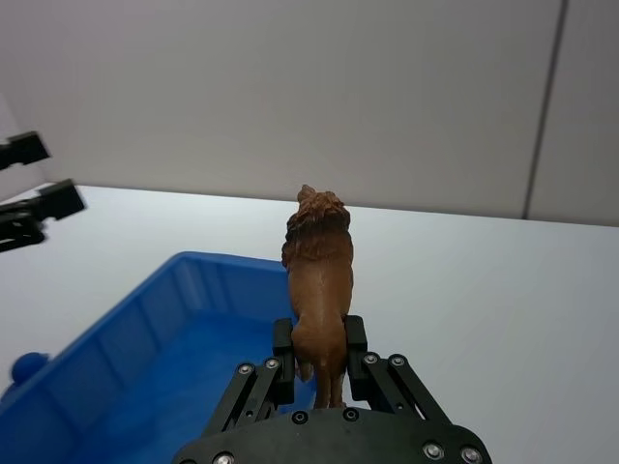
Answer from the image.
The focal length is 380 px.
Operator: Could you tell me the width of the brown lion-like doll?
Robot: Approx. 2.7 centimetres.
Operator: How long is the brown lion-like doll in reality?
Robot: Approx. 8.0 centimetres.
Operator: Camera-wise, the blue box or the brown lion-like doll, which is closer?
Robot: The brown lion-like doll.
